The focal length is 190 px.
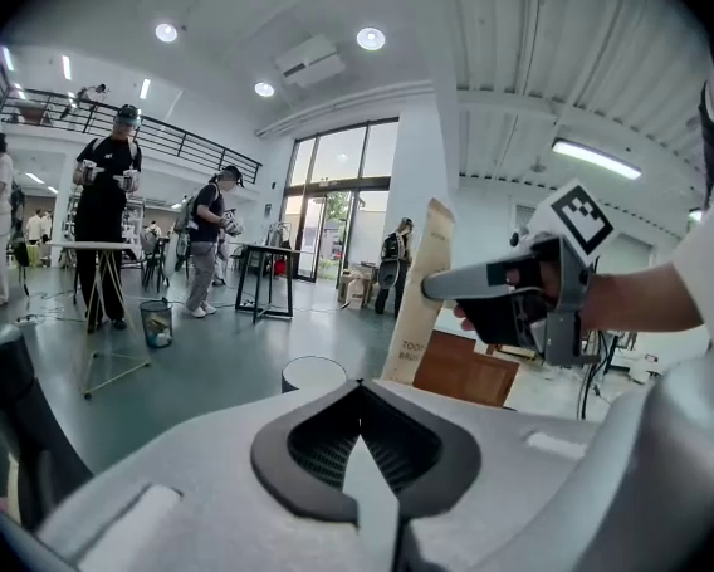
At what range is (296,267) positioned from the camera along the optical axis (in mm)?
5044

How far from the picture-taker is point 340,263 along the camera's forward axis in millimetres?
4428

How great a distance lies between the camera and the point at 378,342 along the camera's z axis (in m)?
1.859

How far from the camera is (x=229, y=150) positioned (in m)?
4.229

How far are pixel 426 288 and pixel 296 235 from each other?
5.256 meters

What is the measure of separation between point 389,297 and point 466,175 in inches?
101.62

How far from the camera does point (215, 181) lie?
4.948 feet

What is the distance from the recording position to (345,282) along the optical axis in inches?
131.54

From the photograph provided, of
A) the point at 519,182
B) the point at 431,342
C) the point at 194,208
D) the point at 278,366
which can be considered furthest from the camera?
the point at 519,182

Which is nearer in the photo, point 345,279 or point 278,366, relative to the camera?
point 278,366

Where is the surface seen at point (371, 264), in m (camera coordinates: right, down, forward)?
(0.270, -0.404, 3.544)

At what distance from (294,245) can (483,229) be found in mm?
4430

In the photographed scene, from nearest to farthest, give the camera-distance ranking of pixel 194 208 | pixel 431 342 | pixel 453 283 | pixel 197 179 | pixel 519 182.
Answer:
pixel 453 283 → pixel 431 342 → pixel 194 208 → pixel 519 182 → pixel 197 179

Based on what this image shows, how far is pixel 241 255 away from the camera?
187.67 inches

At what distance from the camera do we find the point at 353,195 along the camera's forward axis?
417.5 centimetres

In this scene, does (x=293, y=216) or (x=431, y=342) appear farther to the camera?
(x=293, y=216)

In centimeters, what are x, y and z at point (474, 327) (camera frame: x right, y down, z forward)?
(12.1, 4.3, 17.4)

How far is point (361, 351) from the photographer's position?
1598 mm

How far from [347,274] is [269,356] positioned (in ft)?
8.602

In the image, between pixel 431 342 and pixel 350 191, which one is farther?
pixel 350 191

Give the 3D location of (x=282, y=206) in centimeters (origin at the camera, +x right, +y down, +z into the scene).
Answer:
(-220.3, -232.9, 517.3)

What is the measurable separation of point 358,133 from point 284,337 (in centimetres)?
511.0

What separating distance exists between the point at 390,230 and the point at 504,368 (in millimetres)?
3152
